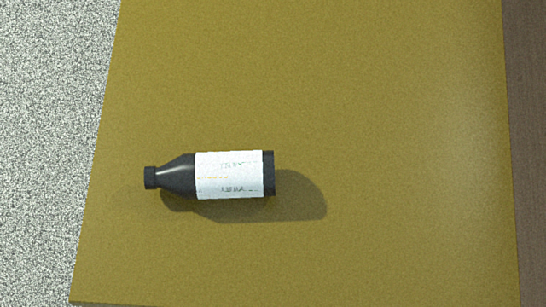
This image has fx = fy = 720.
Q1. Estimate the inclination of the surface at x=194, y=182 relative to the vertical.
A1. 52 deg

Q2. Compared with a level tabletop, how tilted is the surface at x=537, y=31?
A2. 90 deg

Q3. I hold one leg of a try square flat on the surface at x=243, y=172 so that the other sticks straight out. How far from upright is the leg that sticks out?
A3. 17 deg

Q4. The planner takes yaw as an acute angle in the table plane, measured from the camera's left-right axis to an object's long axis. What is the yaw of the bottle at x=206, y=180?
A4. 2 deg

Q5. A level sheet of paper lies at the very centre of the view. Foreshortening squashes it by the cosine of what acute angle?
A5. 22 deg

